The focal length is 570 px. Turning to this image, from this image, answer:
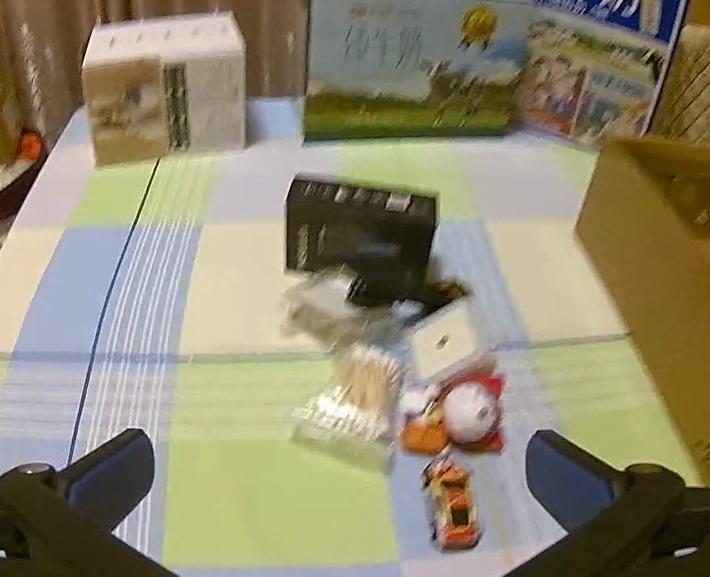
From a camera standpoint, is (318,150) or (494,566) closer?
(494,566)

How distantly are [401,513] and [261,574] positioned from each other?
0.330 feet

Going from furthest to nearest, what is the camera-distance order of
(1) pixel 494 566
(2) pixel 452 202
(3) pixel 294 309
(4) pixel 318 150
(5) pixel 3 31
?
(5) pixel 3 31 > (4) pixel 318 150 > (2) pixel 452 202 > (3) pixel 294 309 > (1) pixel 494 566

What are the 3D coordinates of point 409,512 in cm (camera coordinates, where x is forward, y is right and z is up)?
(36.0, 3.7, -14.9)

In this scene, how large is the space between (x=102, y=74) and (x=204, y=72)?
11.4 cm

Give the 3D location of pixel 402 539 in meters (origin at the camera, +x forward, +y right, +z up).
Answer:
(0.344, 0.032, -0.162)

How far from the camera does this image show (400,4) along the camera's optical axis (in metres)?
0.588

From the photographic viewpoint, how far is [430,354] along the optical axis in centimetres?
43.0

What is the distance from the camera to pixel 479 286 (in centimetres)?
53.3

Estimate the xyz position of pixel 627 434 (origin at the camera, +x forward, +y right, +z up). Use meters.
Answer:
(0.416, 0.221, -0.117)

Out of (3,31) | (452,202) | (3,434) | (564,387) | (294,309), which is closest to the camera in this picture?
(3,434)

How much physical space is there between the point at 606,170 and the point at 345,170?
294 mm

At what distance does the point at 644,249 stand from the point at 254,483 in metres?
0.379

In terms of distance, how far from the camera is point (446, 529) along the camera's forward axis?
1.093 feet

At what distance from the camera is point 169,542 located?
325 millimetres

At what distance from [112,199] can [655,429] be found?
0.582 metres

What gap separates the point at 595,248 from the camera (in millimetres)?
562

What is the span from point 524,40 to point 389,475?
0.549m

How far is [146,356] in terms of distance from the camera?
0.437 meters

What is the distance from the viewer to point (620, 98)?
2.271ft

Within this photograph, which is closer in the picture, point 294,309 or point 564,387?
point 564,387

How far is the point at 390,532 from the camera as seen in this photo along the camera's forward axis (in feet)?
1.138

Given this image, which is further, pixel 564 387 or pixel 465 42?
pixel 465 42
